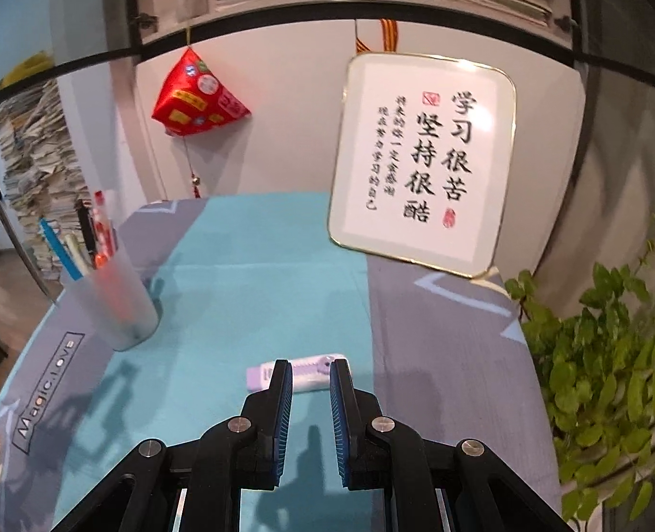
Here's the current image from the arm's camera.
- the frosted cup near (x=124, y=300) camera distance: 216 mm
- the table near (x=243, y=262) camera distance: 333 mm
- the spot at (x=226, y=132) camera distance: 599 mm
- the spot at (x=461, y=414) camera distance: 185 mm
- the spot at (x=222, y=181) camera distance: 685 mm
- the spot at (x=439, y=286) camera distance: 291 mm
